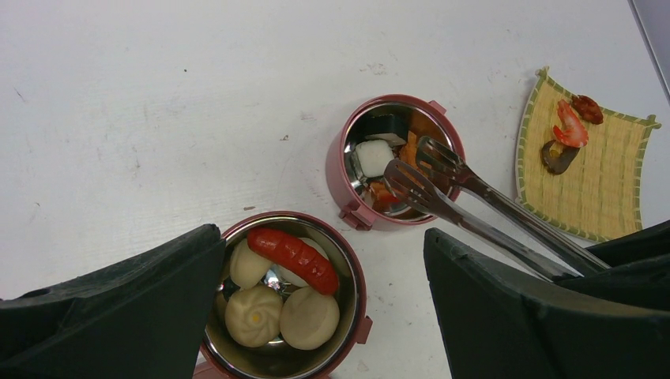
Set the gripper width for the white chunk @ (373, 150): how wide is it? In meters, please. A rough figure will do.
~0.04 meters.

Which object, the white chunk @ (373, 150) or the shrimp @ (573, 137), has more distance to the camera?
The shrimp.

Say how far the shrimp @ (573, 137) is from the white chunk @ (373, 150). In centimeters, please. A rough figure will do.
~31 centimeters.

